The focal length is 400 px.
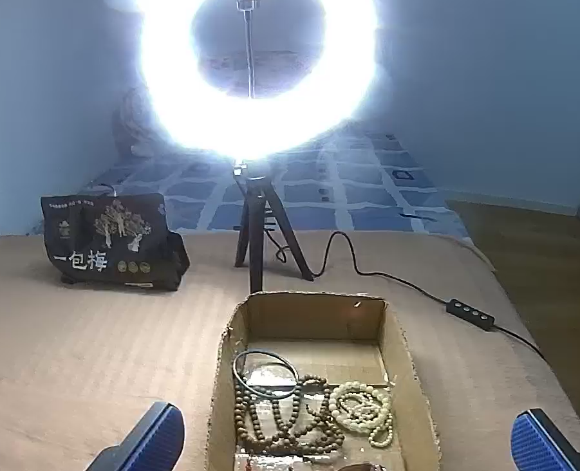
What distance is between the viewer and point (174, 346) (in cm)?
45.8

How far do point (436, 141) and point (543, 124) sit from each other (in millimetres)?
581

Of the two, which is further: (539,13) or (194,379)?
(539,13)

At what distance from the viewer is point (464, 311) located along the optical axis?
1.631 feet

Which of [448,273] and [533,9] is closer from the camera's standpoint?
[448,273]

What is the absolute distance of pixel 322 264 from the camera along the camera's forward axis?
2.068 feet

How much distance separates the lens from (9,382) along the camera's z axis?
0.384 metres

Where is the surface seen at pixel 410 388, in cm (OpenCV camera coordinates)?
(11.0, 14.1, 33.3)

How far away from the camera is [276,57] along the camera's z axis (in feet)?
3.847

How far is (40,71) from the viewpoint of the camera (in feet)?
2.597

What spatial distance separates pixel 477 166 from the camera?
5.800 ft

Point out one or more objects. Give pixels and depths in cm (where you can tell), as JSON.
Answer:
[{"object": "black printed bag", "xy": [112, 245], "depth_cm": 54.9}, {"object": "cream bead bracelet", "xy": [363, 410]}, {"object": "brown bead strand", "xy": [286, 419]}, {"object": "small tripod", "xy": [257, 235], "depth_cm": 51.4}, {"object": "shallow cardboard box", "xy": [420, 396], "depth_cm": 31.1}]

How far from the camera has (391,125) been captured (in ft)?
5.649

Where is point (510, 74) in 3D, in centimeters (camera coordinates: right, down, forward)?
(99.3, -80.1, 154.5)

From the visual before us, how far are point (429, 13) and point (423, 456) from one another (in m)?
1.748

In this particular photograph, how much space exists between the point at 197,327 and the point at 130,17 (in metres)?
1.255

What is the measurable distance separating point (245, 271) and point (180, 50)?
0.341 m

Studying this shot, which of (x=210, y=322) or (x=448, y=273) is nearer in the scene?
(x=210, y=322)
